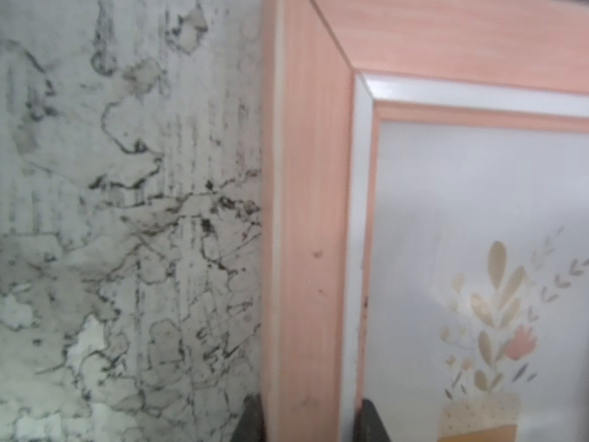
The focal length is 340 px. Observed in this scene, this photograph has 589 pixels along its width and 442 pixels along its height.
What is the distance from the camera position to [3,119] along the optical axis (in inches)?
2.69

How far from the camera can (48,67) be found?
6.8 cm

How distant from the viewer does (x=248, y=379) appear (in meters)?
0.088

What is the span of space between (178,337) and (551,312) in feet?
0.342

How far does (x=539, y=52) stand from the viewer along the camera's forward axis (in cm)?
7.7

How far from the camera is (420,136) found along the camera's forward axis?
0.083m

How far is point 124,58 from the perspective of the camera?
0.232 feet

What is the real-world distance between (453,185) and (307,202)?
41 millimetres

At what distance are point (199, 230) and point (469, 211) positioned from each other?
6.9cm

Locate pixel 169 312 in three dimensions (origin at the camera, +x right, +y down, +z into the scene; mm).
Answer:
(-30, 21, 82)

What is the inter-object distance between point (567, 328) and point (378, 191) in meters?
0.072

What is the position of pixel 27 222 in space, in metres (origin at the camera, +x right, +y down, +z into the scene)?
(-0.057, 0.000, 0.072)

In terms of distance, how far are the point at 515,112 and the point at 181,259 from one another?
0.084 meters

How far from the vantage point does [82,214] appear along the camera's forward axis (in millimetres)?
74

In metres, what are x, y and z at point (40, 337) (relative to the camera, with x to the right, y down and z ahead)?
(-0.058, 0.025, 0.077)

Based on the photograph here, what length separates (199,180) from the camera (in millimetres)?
78

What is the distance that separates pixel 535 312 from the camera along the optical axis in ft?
0.317

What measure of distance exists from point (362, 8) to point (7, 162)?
7.8cm
